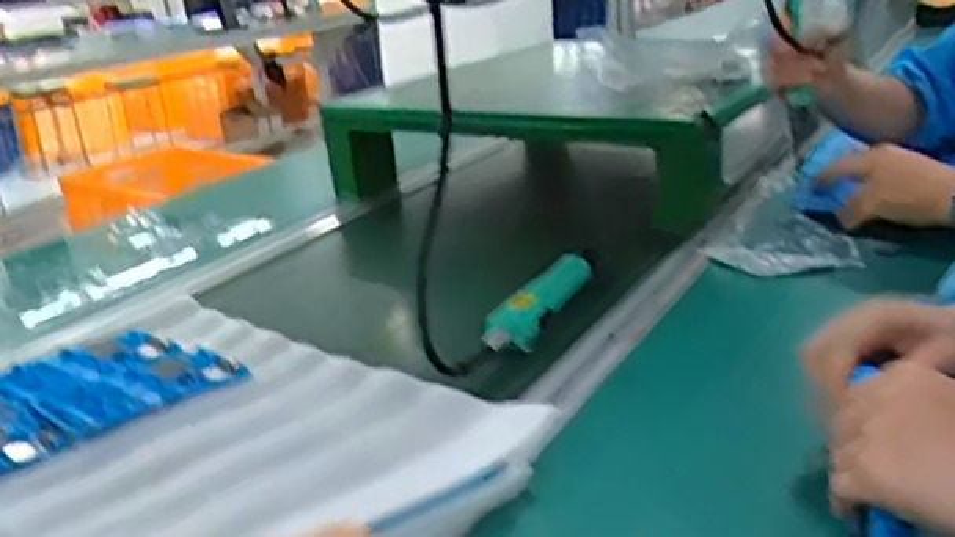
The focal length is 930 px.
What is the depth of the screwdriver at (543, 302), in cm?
83.0
